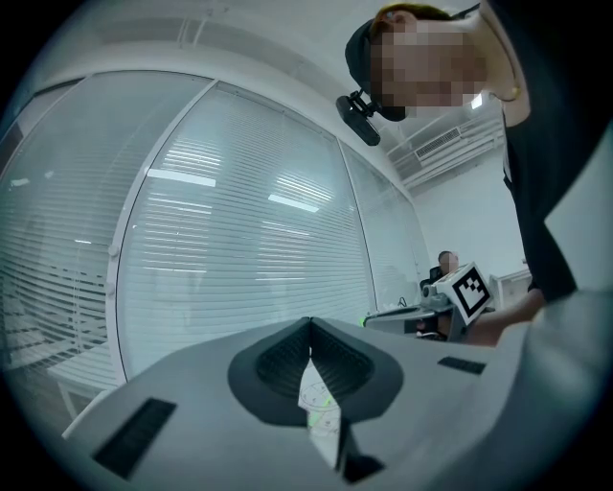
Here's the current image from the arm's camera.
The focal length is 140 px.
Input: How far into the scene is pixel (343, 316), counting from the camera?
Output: Pixel (343, 316) sits about 0.62 m away.
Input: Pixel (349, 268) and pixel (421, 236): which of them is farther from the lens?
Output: Pixel (421, 236) is further.
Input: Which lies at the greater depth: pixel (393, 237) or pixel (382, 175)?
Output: Pixel (382, 175) is the farther one.
